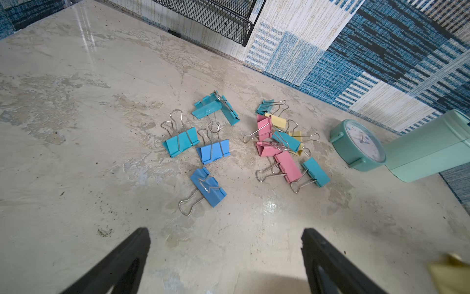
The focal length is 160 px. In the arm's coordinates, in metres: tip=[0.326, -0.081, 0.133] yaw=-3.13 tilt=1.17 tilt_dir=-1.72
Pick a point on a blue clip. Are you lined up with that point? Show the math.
Blue clip: pixel (208, 187)
Going straight down, the gripper lands at: (189, 258)
Error right in the image ≈ 0.013 m
Error up in the image ≈ 0.075 m
Image right, in the arm's axes = (cos(yaw), sin(yaw)) = (cos(-3.13), sin(-3.13)) = (-1.000, -0.012)
Image up, in the arm's axes = (-sin(yaw), cos(yaw)) = (0.012, -1.000)
Move = error right × image right + error up × image up = 0.013 × (-1.000, -0.012) + 0.075 × (0.012, -1.000) = (-0.012, -0.075) m
New position = tip + move = (0.326, -0.081) + (-0.012, -0.075) = (0.314, -0.156) m
Distance to move = √((-0.012)² + (-0.075)²) = 0.076 m
Lined up (within 0.02 m)? 0.076 ≥ 0.02, so no
